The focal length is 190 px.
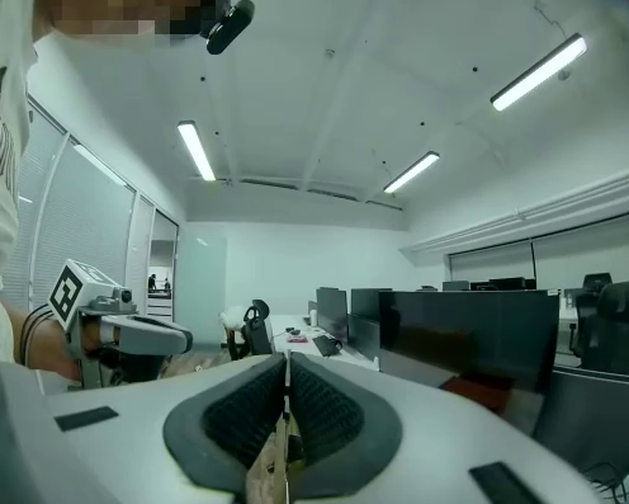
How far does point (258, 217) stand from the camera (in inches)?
146.61

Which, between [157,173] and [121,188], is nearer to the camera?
[121,188]

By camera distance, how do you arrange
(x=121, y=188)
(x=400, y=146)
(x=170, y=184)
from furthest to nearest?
1. (x=400, y=146)
2. (x=170, y=184)
3. (x=121, y=188)

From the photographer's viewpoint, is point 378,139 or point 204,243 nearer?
point 378,139

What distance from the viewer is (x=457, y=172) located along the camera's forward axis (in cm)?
326.7

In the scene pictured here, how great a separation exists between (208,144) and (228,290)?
2692mm

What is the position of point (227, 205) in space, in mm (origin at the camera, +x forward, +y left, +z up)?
(3610, 1762, 983)

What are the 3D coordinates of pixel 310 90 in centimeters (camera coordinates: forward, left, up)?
(203.4, -0.4, 204.2)

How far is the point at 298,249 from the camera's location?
12.414 feet

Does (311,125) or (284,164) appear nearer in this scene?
(311,125)

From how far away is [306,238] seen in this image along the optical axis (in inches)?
152.95

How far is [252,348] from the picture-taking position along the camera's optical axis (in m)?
0.967

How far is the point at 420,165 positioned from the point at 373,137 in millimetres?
877

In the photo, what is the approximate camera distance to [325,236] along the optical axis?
13.143ft

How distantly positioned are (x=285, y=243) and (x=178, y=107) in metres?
2.950

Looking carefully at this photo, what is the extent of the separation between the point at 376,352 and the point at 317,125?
297.9 centimetres

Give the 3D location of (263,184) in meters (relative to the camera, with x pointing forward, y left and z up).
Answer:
(3.945, 1.093, 1.479)

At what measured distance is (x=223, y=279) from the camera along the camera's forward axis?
10.631 ft

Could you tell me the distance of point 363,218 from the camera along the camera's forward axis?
439.5 cm

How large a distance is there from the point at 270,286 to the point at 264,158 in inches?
96.09

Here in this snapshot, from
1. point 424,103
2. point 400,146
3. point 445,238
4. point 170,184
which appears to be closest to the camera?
point 424,103

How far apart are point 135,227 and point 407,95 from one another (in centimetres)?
381.2

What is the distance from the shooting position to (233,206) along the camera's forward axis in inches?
143.40
